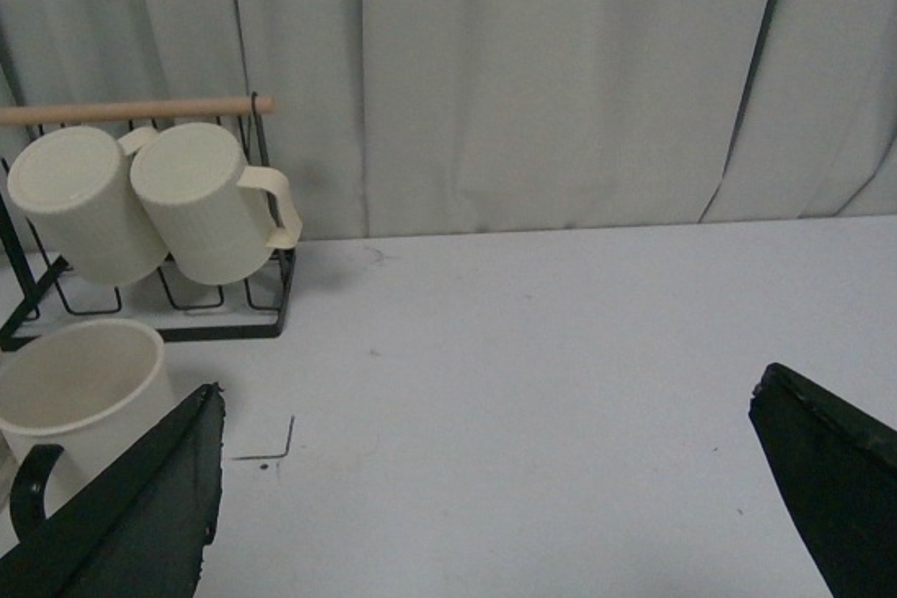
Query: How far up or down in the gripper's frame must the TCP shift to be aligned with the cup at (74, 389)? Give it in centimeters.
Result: 21.8 down
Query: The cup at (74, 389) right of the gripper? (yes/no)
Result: no
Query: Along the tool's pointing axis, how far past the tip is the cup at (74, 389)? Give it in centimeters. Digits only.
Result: 23.2
